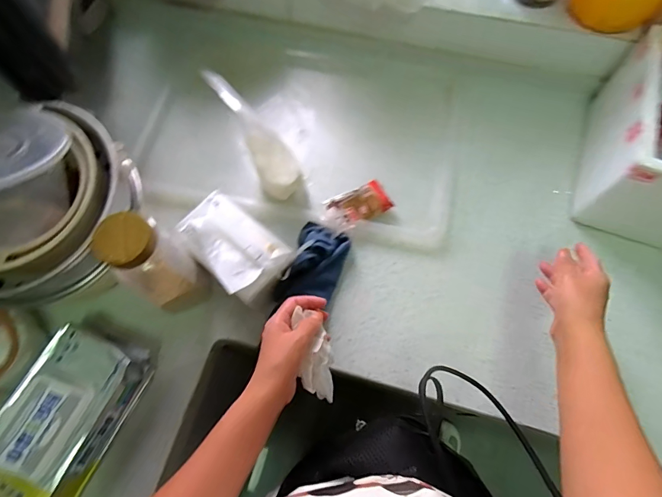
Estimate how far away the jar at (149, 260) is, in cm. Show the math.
Edges: (100, 223), (202, 299)
Physical size ≈ 16.3 cm
Apparent size = √((202 − 100)² + (299 − 223)²) = 127 px
Focal length ≈ 400 px
Depth = focal length × physical size / apparent size = 400 × 16.3 / 127 = 51.3 cm
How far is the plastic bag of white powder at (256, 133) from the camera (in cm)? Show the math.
Edges: (212, 71), (283, 200)
Physical size ≈ 21.1 cm
Apparent size = √((283 − 212)² + (200 − 71)²) = 147 px
Depth = focal length × physical size / apparent size = 400 × 21.1 / 147 = 57.4 cm
